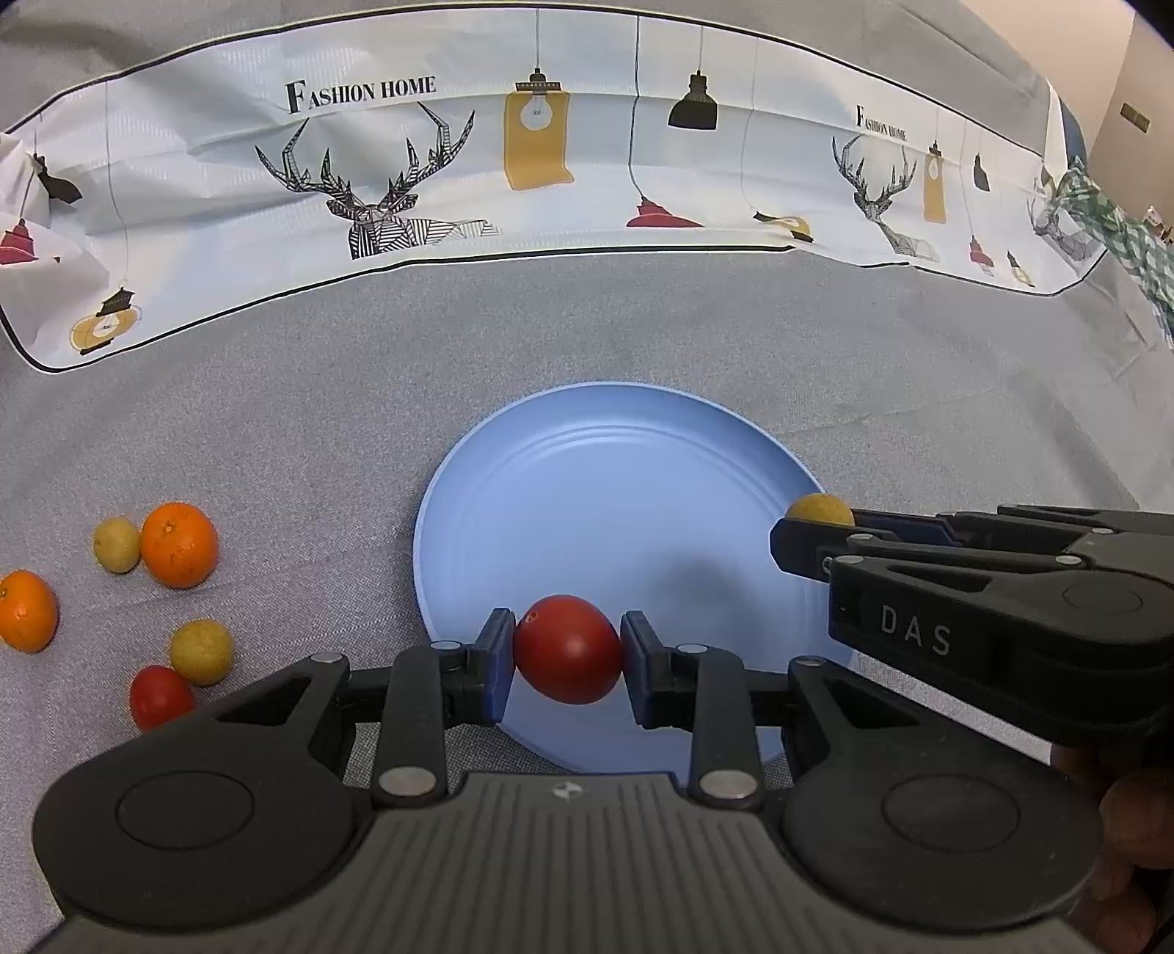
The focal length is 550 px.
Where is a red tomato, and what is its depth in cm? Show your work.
Pixel: (567, 650)
Edge pixels: (527, 610), (609, 691)
Span in the image = √((609 − 527)² + (691 − 610)²) = 115 px
Physical span ≈ 3.0 cm
Distance from the camera = focal length × physical span / span in the image = 550 × 3.0 / 115 = 14.3 cm
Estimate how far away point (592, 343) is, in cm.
33.0
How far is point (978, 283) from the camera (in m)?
0.566
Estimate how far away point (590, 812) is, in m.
0.056
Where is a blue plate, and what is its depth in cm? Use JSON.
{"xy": [617, 470], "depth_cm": 26.9}
